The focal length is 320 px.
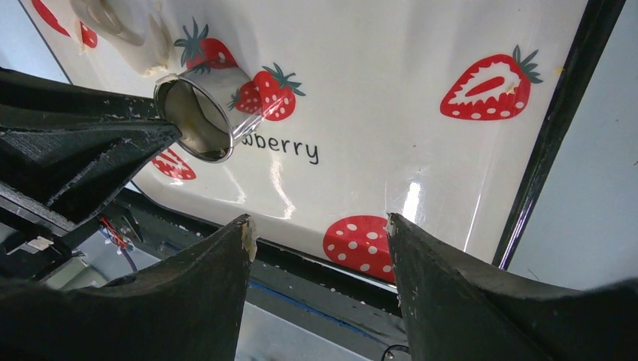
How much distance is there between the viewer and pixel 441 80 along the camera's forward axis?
152 mm

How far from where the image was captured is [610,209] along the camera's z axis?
15.5cm

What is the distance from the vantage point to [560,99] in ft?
0.434

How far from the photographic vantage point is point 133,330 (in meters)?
0.056

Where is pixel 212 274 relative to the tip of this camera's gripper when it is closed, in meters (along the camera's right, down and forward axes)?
(-0.031, 0.010, -0.057)

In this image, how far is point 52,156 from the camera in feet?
0.533

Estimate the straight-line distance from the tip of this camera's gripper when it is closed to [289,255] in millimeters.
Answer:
200

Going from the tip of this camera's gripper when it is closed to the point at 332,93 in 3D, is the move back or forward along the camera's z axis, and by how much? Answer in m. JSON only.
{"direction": "forward", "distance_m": 0.034}

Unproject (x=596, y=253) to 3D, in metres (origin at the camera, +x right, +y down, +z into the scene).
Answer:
(0.148, 0.038, 0.172)

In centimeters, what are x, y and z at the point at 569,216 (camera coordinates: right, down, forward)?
(12.8, 1.8, 16.6)

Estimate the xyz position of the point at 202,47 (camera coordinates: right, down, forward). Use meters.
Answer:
(-0.076, -0.086, 0.205)

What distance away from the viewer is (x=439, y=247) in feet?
0.330

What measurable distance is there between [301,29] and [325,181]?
0.334ft

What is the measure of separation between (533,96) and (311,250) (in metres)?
0.204

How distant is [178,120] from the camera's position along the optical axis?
8.36 inches

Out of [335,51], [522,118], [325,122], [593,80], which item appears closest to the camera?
[593,80]

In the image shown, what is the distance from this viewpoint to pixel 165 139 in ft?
0.665

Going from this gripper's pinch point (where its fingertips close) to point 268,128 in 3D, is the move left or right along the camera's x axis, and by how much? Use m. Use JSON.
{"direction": "left", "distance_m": 0.036}

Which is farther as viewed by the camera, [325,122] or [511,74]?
[325,122]

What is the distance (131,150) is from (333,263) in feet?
0.562

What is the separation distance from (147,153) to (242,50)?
0.283ft

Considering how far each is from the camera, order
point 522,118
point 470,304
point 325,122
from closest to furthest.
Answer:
point 470,304 → point 522,118 → point 325,122

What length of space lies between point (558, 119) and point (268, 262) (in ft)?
0.962

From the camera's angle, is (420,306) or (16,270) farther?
(16,270)

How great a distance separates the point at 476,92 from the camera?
0.148m

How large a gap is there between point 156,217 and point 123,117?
260 mm

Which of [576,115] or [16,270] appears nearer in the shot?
[576,115]
